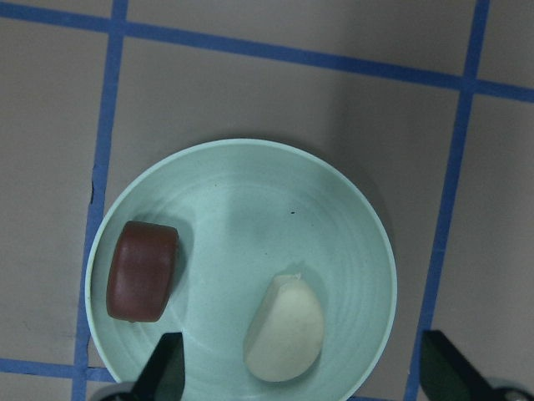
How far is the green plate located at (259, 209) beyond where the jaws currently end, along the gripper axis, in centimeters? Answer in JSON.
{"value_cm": 11.0}
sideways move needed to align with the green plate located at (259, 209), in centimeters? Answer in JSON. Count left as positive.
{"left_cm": 1.9}
